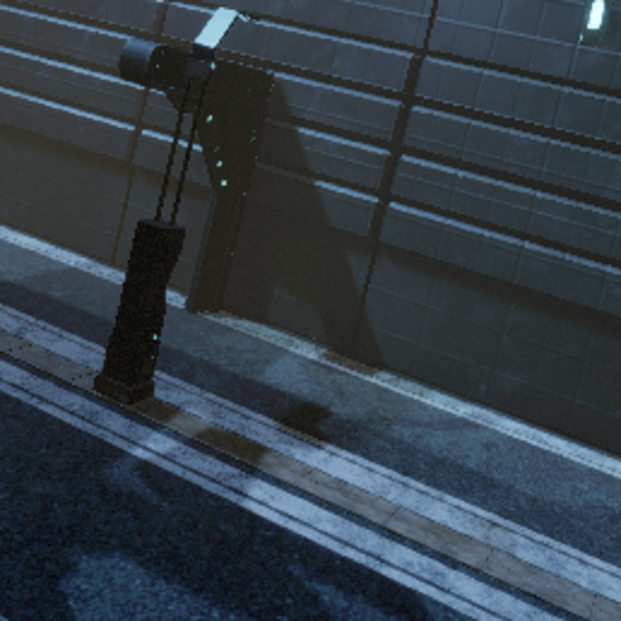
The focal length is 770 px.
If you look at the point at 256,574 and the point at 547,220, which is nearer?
the point at 256,574

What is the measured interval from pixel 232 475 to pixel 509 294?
19.8 ft

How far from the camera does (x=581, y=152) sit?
12446 mm

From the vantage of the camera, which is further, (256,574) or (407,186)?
(407,186)

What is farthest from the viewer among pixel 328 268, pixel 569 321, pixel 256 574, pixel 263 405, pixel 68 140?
pixel 68 140

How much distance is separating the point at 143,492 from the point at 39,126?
11.5m

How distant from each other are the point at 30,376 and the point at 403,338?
6.34 m

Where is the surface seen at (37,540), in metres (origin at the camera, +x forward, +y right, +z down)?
(8.47, -2.52, 2.07)

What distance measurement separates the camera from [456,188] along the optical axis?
1364 cm

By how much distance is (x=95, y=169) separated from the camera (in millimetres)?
17866

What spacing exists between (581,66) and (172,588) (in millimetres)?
9908

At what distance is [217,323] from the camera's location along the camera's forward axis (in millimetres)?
15648

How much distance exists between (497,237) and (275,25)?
6.20m

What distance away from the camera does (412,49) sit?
14.1 m

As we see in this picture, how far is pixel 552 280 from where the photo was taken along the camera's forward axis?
13049 mm

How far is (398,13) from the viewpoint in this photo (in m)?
13.9

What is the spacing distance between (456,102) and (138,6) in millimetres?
7612

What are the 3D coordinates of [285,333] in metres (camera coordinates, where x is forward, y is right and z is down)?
(15.92, -0.40, 0.33)

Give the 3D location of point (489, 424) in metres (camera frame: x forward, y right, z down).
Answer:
(13.46, 3.13, 1.87)

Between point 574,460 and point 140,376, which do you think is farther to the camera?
point 574,460

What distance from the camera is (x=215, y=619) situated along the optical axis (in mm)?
7819

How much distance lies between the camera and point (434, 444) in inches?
484

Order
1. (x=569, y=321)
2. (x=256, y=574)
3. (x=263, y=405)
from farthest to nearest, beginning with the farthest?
(x=569, y=321)
(x=263, y=405)
(x=256, y=574)
